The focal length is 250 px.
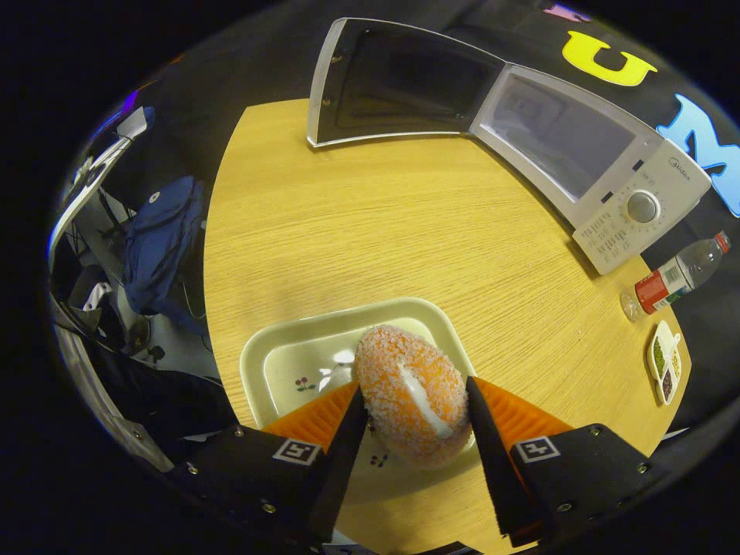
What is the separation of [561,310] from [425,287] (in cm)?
15.7

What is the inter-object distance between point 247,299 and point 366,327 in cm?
9.6

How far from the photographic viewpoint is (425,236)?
0.752ft

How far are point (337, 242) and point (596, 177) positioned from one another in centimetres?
36.6

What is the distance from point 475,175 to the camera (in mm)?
310

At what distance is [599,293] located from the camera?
223mm

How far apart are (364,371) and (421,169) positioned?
0.28 m

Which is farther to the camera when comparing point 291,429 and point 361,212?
point 361,212

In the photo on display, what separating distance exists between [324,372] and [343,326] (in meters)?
0.04

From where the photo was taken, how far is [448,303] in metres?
0.19

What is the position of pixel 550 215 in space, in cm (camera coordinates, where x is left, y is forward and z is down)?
(-26.7, 29.1, -11.1)

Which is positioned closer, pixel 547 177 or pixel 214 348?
pixel 214 348

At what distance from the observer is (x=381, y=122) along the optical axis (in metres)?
0.29

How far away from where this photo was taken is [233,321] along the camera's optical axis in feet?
0.54

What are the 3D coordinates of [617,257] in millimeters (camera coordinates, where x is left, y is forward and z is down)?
(-297, 189, -32)

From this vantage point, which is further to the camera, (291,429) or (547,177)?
(547,177)

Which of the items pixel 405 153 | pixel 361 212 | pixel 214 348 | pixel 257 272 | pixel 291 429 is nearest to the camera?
pixel 291 429

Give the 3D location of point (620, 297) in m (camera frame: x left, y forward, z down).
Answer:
(-0.365, 0.226, 0.031)

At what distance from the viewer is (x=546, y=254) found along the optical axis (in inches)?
9.55

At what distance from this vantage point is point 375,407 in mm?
110

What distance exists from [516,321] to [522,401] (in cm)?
11.6

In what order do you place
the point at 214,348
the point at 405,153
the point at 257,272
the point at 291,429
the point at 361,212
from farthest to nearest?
the point at 405,153
the point at 361,212
the point at 257,272
the point at 214,348
the point at 291,429

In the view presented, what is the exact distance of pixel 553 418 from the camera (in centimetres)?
7.0
